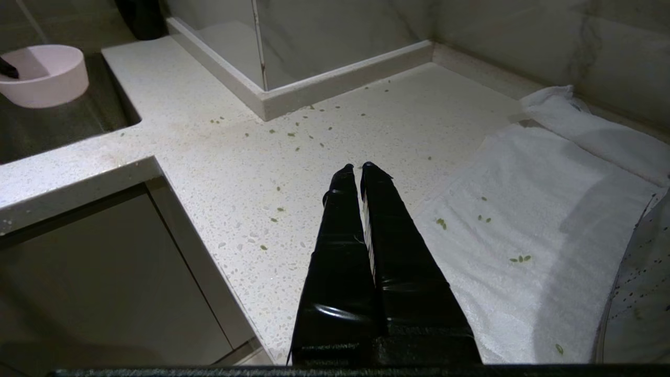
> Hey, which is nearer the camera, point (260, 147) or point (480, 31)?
Pretty sure it's point (260, 147).
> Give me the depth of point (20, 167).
I'd say 18.7in.
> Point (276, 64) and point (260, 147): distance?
Close to 5.4in.
